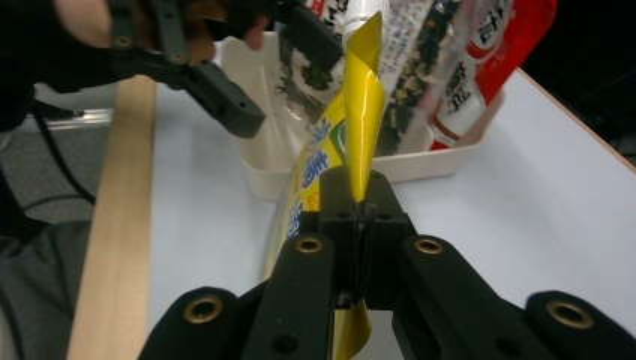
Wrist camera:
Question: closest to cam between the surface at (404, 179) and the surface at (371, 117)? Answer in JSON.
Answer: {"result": "surface at (371, 117)"}

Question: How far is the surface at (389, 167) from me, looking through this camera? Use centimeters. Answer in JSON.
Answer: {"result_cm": 28.8}

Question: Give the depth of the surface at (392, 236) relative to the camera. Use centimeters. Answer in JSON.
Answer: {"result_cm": 7.5}

